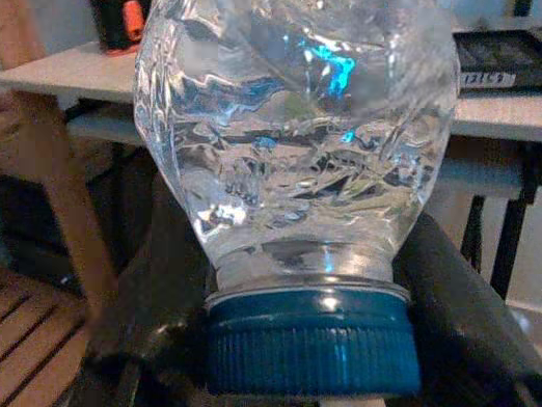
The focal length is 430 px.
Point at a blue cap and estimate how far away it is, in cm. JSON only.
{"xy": [262, 357], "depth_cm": 5.6}
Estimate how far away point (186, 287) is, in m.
0.060
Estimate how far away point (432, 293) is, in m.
0.061
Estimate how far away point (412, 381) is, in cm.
5.7
